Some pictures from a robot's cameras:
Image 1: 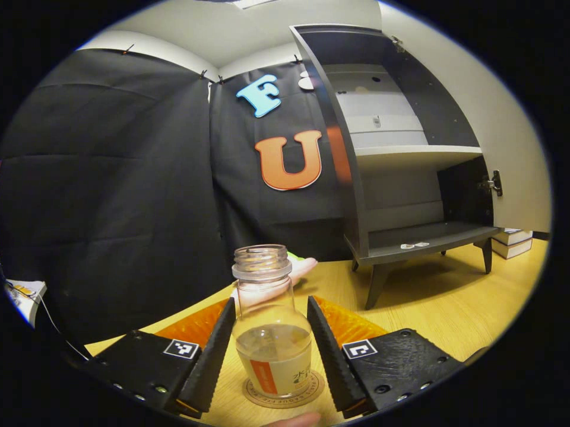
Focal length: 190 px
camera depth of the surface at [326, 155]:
27.7 inches
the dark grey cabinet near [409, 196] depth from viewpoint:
18.6 inches
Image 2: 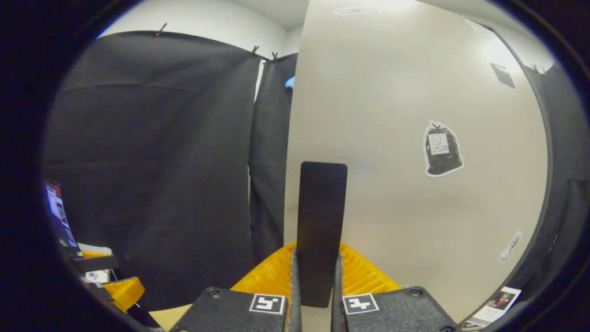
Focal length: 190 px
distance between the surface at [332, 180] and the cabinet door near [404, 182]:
2.5 inches
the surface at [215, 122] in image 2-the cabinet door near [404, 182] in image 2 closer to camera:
the cabinet door near [404, 182] in image 2
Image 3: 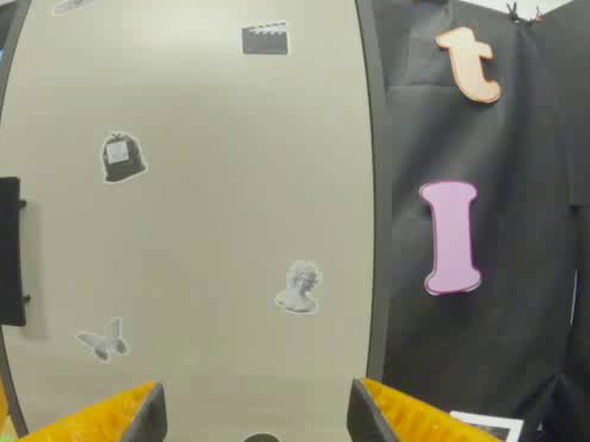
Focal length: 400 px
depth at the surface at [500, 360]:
32.6 inches
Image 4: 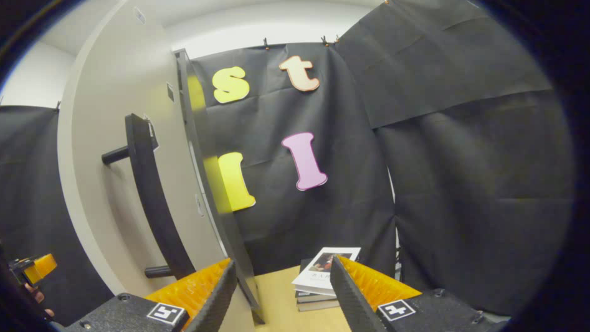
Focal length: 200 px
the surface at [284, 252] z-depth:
36.0 inches
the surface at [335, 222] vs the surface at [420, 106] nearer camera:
the surface at [420, 106]
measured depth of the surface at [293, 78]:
40.6 inches
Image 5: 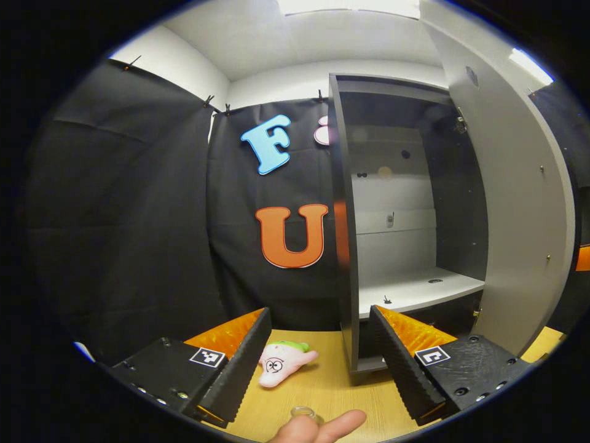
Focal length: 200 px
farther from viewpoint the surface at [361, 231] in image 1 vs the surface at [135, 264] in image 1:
the surface at [135, 264] in image 1
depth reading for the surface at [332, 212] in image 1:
27.0 inches
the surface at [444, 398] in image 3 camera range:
32.3 inches
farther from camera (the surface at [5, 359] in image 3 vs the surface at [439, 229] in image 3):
the surface at [439, 229] in image 3
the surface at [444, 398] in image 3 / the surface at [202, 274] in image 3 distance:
32.6 inches
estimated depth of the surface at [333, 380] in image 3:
12.4 inches
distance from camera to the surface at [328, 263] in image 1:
25.5 inches
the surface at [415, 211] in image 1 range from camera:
18.5 inches
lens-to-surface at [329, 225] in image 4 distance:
37.9 inches
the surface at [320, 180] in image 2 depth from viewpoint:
4.9 inches
